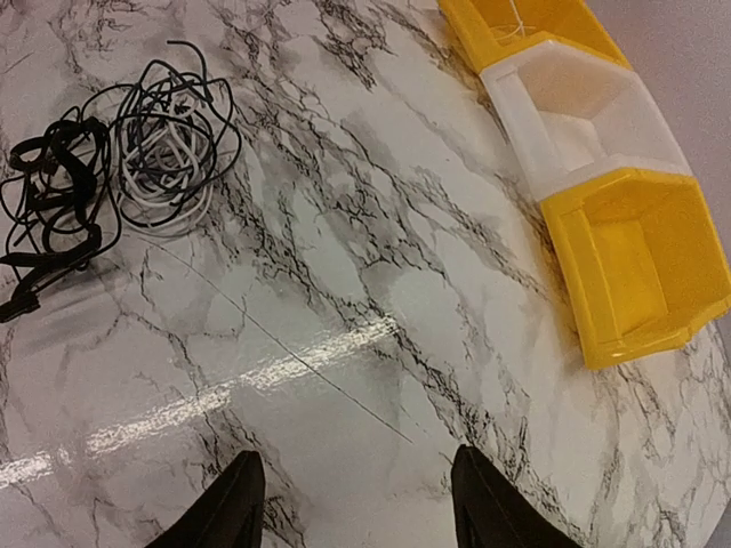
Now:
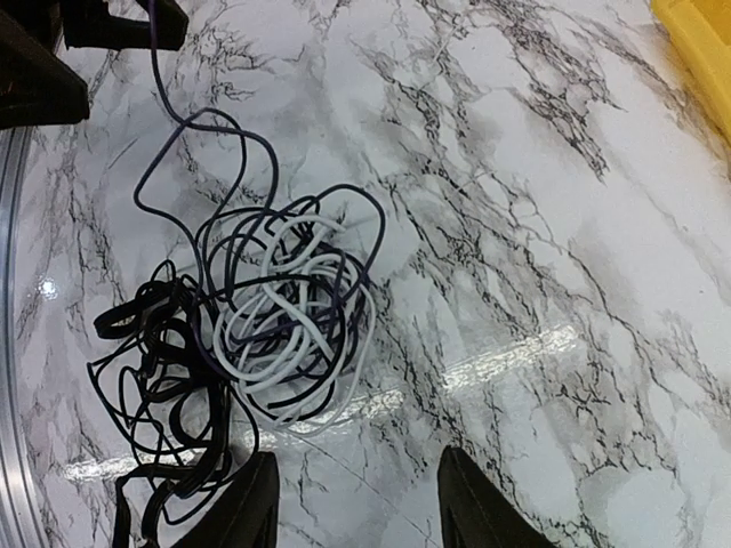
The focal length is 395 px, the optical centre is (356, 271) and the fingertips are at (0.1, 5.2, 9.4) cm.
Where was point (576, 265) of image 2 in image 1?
[345, 133]
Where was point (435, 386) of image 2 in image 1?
[243, 198]
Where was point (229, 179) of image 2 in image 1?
[105, 78]
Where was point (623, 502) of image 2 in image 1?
[402, 292]
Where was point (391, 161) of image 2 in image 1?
[222, 70]
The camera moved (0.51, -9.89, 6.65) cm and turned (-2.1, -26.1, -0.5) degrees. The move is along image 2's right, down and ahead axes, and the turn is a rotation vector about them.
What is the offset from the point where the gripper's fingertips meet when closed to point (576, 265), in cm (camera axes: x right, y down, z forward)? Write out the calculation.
Same point in image 1: (345, 133)
Lens distortion: noticeable, but triangulation still works here
Corrected for the turn = (345, 133) rotated by (2.1, 26.1, 0.5) degrees = (539, 102)
Disparity in y = 102 - 265 = -163 px
Pixels from centre = 102 - 271 = -169 px
Depth = (focal length · move down - pixels from centre · move ahead) / disparity = (395 · (-9.89) - (-169) · 6.65) / (-163) = (-3906.55 - (-1123.85)) / (-163) = -2782.7 / (-163) = 17.1 cm
Right of the camera ≈ 10.7 cm
Down from the camera ≈ -0.3 cm
From the fingertips = (right, down, depth) - fingertips = (10.7, -0.3, 17.1) - (0.1, 5.2, 9.4) = (10.6, -5.5, 7.7) cm
Between the fingers? no
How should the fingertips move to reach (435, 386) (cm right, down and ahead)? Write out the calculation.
Same point in image 1: (243, 198)
Lens distortion: small
Corrected for the turn = (243, 198) rotated by (2.1, 26.1, 0.5) degrees = (427, 184)
Disparity in y = 184 - 386 = -202 px
Pixels from centre = 184 - 271 = -87 px
Depth = (focal length · move down - pixels from centre · move ahead) / disparity = (395 · (-9.89) - (-87) · 6.65) / (-202) = (-3906.55 - (-578.55)) / (-202) = -3328 / (-202) = 16.5 cm
Right of the camera ≈ 3.5 cm
Down from the camera ≈ 5.0 cm
From the fingertips = (right, down, depth) - fingertips = (3.5, 5.0, 16.5) - (0.1, 5.2, 9.4) = (3.4, -0.2, 7.1) cm
Between the fingers? no
